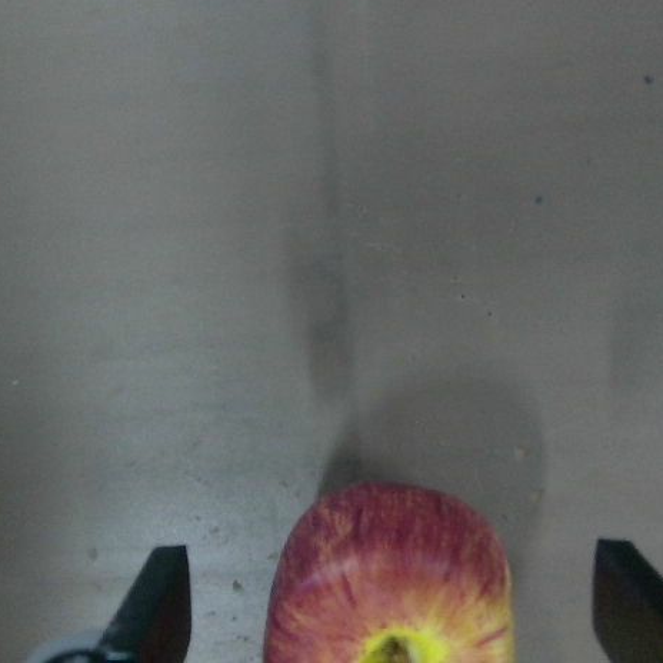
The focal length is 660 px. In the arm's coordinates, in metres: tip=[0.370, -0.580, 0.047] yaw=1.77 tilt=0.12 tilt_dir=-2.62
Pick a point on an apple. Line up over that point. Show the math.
Apple: pixel (395, 573)
Where the gripper would land: (388, 561)
Offset right in the image ≈ 0.001 m
Offset up in the image ≈ 0.000 m
Image right, in the arm's axes = (cos(yaw), sin(yaw)) = (cos(1.77), sin(1.77)) = (-0.198, 0.980)
Image up, in the arm's axes = (-sin(yaw), cos(yaw)) = (-0.980, -0.198)
Move = offset right * image right + offset up * image up = 0.001 * (-0.198, 0.980) + 0.000 * (-0.980, -0.198) = (0.000, 0.001) m
Target = tip + move = (0.370, -0.580) + (0.000, 0.001) = (0.370, -0.579) m
Length of the move = sqrt(0.000^2 + 0.001^2) = 0.001 m
Lined up before moving (within 0.02 m)? 0.001 < 0.02, so yes
